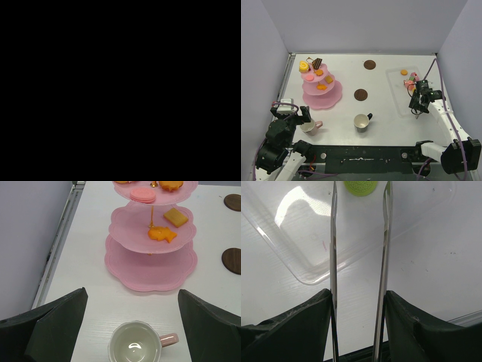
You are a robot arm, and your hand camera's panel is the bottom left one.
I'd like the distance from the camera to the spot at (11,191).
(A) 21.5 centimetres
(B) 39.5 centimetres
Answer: (B)
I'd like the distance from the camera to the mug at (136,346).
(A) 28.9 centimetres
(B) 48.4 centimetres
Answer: (A)
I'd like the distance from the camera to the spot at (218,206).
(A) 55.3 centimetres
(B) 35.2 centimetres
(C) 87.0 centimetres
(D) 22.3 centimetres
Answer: (A)
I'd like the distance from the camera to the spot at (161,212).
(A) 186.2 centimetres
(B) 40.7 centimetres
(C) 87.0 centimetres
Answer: (B)
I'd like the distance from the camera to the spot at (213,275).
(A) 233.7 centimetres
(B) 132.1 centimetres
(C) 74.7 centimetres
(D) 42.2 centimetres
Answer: (D)
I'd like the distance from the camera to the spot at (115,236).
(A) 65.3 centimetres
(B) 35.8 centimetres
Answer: (B)
